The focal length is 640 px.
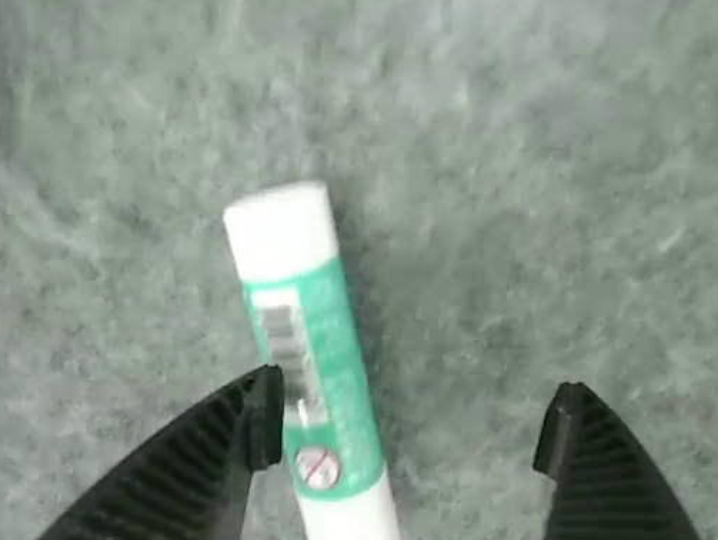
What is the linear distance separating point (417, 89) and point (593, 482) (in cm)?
7.8

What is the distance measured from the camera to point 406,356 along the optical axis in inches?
5.55

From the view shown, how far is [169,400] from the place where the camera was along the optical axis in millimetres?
140

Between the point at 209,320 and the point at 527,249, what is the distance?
0.227ft

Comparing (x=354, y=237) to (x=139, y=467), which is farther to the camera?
(x=354, y=237)

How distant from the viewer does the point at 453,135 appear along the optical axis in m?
0.131

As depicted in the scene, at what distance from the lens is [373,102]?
0.422 feet

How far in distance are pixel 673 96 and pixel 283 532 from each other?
12.6 cm

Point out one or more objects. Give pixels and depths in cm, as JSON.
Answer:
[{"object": "white-and-green glue stick", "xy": [314, 367], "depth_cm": 11.7}]

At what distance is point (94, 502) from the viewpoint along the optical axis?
0.088m

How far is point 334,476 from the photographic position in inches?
5.09

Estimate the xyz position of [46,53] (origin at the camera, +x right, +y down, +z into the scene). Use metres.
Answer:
(-0.060, -0.041, 0.123)

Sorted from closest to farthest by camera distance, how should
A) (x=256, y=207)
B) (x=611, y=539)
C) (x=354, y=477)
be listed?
(x=611, y=539), (x=256, y=207), (x=354, y=477)

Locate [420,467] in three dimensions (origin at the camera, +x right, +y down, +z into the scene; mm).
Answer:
(14, 45, 147)

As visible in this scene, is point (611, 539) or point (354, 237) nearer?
point (611, 539)

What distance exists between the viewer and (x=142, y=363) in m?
0.138

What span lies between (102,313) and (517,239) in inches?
3.50

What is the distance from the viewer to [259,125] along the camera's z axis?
5.05 inches
